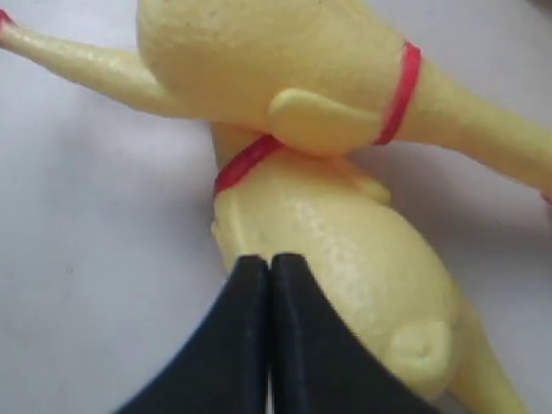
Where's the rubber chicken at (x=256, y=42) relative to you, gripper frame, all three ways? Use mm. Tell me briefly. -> 3 millimeters to the left, 26 millimeters up and 129 millimeters forward, gripper frame.
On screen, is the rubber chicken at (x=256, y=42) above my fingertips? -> Yes.
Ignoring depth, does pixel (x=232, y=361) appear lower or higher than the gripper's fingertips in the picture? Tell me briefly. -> In the picture, pixel (x=232, y=361) appears lower than the gripper's fingertips.
